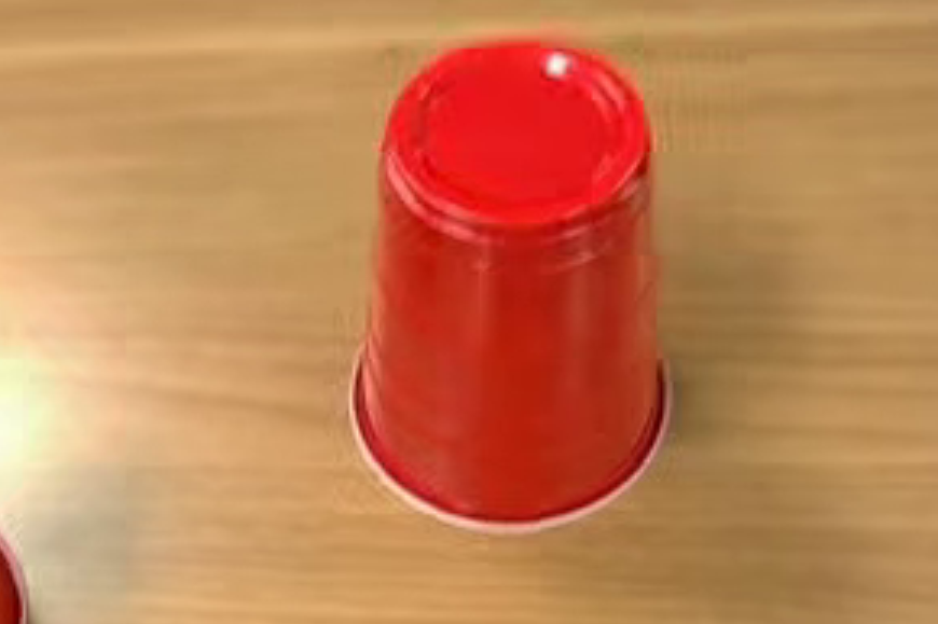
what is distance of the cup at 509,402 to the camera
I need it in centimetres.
32.5 cm
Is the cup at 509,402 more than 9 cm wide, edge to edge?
no
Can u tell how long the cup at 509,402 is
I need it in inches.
5.4 in
